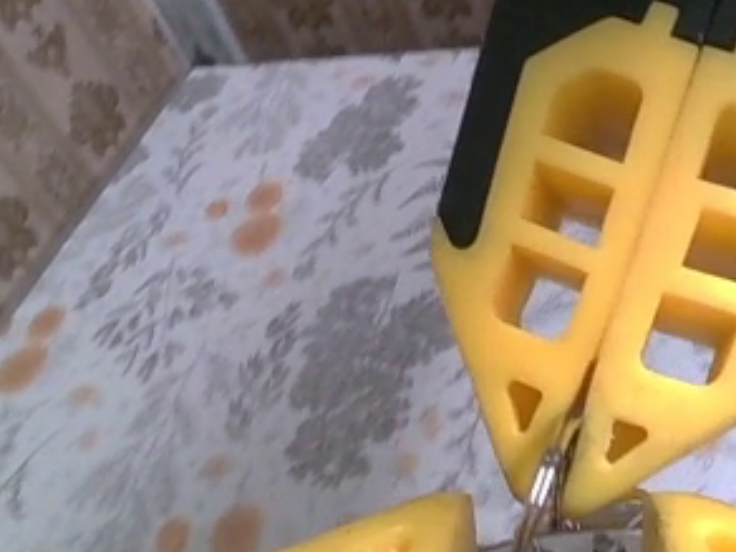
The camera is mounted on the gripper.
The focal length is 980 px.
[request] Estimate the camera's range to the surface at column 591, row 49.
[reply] 5 inches
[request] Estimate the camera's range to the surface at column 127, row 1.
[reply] 36 inches
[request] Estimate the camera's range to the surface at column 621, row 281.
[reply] 5 inches
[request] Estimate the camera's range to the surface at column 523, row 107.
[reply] 5 inches
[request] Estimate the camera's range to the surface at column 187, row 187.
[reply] 32 inches
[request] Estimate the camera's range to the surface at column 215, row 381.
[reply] 26 inches
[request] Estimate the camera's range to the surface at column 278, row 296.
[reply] 27 inches
